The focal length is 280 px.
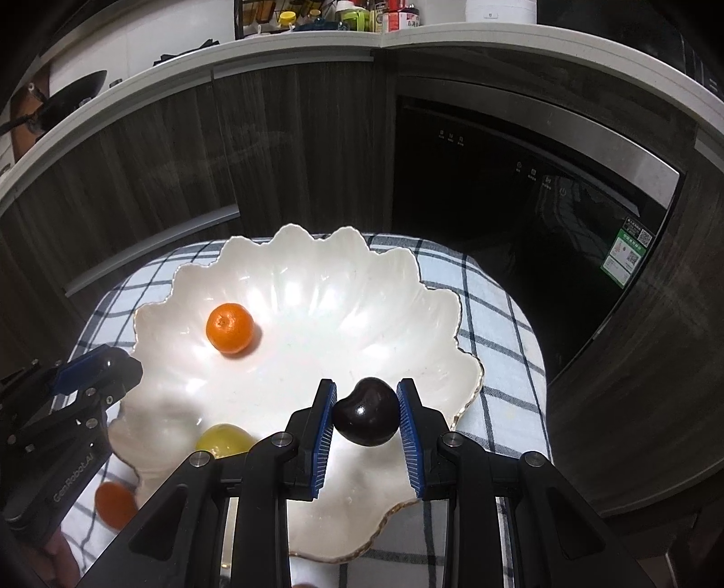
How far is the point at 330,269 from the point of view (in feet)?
0.880

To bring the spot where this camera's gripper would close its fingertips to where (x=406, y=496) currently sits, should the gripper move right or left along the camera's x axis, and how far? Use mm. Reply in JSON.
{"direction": "right", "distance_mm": 20}

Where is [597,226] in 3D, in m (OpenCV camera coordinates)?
(0.298, -0.111, 0.255)

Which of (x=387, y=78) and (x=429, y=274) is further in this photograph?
(x=387, y=78)

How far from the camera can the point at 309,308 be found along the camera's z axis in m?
0.274

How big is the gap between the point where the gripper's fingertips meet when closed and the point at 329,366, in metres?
0.112

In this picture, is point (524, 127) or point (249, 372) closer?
point (249, 372)

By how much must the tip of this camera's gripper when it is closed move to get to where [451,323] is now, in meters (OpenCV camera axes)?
(0.060, -0.028, 0.063)

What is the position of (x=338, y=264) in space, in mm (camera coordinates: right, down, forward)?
(-27, -45, 265)

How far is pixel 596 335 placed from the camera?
0.306m

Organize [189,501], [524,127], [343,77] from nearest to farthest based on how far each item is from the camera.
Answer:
[189,501]
[524,127]
[343,77]

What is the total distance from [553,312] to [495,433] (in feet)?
0.970

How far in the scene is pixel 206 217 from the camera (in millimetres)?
560

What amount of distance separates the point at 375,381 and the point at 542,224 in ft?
1.257

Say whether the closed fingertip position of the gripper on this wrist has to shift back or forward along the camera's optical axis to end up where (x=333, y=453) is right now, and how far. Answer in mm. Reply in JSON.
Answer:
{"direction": "forward", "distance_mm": 54}

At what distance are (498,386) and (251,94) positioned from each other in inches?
25.80

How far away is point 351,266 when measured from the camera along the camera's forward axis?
0.260 meters

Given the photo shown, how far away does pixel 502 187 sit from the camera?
1.274 feet

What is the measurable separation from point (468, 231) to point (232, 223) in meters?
0.544

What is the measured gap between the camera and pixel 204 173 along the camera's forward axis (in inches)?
19.15

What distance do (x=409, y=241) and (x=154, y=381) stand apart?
33.6 centimetres

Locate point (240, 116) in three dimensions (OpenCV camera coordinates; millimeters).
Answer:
(-266, -411, 436)

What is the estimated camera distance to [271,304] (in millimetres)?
274

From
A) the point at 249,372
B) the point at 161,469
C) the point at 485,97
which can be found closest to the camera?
the point at 161,469

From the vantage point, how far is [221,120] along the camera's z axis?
1.381ft

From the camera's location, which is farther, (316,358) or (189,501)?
(316,358)

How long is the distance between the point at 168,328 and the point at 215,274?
0.245ft
